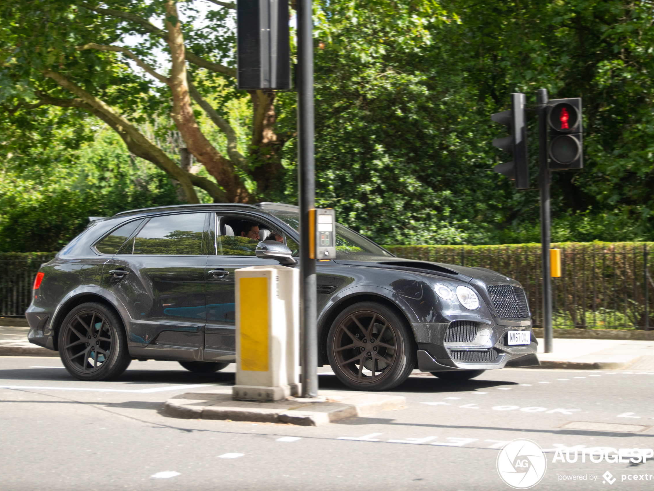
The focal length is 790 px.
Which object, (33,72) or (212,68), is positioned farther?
(212,68)

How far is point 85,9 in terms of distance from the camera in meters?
15.5

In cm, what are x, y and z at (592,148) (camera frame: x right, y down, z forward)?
(540, -197, 1609)

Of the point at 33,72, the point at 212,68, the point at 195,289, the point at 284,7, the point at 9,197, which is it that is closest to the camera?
the point at 284,7

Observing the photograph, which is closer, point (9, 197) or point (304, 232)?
point (304, 232)

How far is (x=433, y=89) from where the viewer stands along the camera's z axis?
1629cm

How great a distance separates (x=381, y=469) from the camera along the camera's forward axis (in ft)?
15.2

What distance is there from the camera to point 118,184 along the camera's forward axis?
1923 cm

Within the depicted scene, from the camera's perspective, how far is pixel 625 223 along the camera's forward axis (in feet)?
50.2

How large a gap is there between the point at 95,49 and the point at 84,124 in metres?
6.01

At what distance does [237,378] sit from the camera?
6532 mm

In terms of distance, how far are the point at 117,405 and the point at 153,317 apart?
1275 millimetres

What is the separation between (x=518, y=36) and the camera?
17510mm

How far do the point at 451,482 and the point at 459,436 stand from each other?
1177mm

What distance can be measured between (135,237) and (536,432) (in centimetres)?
477

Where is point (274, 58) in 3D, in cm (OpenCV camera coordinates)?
(-42, -149, 627)

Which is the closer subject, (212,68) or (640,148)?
(640,148)

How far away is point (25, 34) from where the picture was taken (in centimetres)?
1569

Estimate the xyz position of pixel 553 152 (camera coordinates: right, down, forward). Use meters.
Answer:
(2.92, -1.20, 10.21)

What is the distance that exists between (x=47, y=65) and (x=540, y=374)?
11.3 metres

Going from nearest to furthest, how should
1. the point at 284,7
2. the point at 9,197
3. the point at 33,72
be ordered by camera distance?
the point at 284,7 < the point at 33,72 < the point at 9,197

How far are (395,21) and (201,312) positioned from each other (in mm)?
9670

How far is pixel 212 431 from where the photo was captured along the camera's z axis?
5776 millimetres
